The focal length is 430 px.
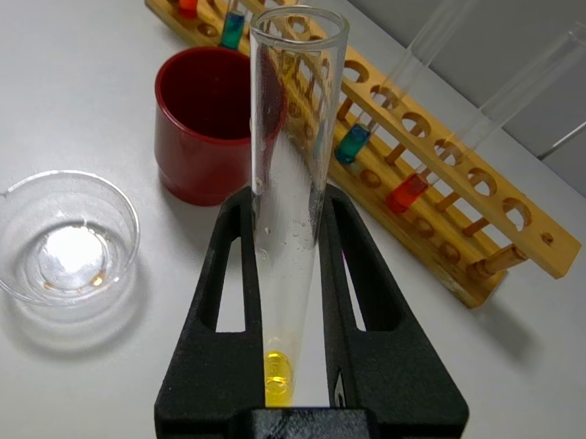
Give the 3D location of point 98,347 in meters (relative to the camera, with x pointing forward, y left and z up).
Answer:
(0.256, 0.121, -0.080)

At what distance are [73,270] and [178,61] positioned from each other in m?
0.15

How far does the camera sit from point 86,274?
27.4 cm

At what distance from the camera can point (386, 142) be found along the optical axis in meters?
0.42

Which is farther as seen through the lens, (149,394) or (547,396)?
(547,396)

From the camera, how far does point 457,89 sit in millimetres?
502

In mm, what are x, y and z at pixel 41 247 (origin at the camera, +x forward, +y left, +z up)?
(272, 169, -19)

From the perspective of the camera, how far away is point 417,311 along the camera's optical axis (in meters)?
0.34

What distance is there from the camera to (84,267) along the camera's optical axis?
0.905 ft

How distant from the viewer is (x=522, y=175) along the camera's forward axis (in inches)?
18.29

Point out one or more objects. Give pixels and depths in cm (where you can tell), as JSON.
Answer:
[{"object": "red tube", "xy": [407, 189], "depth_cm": 34.8}, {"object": "yellow tube", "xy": [289, 193]}]

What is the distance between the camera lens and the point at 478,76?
0.48m

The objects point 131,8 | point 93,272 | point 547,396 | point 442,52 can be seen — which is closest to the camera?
point 93,272

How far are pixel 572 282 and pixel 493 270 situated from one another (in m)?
0.12

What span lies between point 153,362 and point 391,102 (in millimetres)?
240

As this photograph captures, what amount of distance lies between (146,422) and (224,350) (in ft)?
0.58

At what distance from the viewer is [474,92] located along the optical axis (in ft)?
1.61

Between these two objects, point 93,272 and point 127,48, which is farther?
point 127,48
